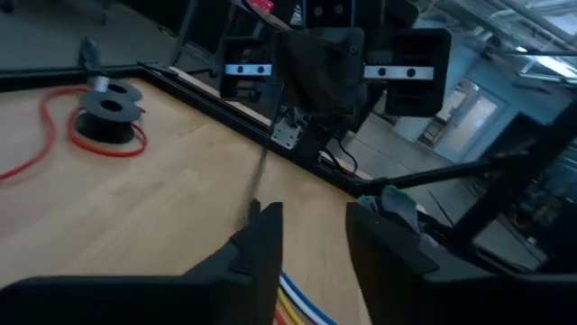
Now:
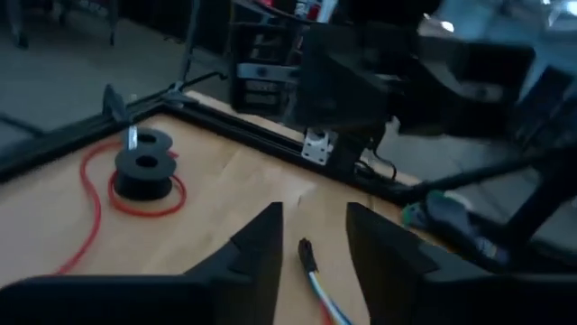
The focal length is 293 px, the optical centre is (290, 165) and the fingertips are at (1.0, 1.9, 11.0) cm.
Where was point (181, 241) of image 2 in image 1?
[132, 180]
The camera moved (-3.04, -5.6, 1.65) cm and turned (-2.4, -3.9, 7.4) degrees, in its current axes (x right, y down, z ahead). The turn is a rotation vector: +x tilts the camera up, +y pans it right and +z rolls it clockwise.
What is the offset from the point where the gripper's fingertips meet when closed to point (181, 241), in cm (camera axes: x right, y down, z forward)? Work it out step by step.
Same point in image 1: (132, 180)
Lens distortion: small
With the camera's turn undone = (132, 180) rotated by (2.4, 3.9, -7.4) degrees = (160, 186)
Shift in y = 186 - 241 = -55 px
Pixels from centre = 186 - 165 = 21 px
Depth = (focal length * move down - pixels from centre * move ahead) / shift = (293 * (-5.6) - 21 * 1.65) / (-55) = (-1640.8 - 34.65) / (-55) = -1675.45 / (-55) = 30.5 cm
Right of the camera = (x - centre x) * depth / focal length = (181 - 290) * 30.5 / 293 = -11.3 cm
Down from the camera = (y - centre y) * depth / focal length = (241 - 165) * 30.5 / 293 = 7.9 cm
Offset = (right, down, depth) - fingertips = (-11.3, 7.9, 30.5) - (1.0, 1.9, 11.0) = (-12.3, 6.0, 19.5) cm
If I closed now, would that point be between the fingertips? no
